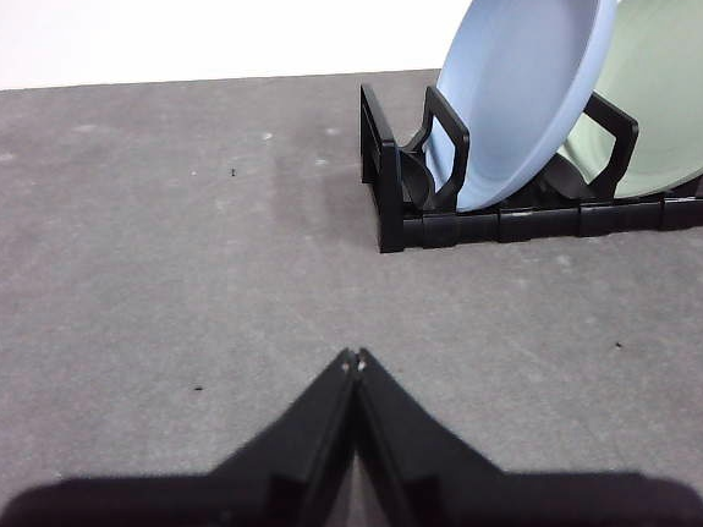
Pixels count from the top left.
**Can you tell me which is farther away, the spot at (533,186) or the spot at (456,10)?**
The spot at (456,10)

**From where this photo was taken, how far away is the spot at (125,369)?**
Around 11 in

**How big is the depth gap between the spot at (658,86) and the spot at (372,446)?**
Around 12 in

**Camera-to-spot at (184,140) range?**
Around 21 in

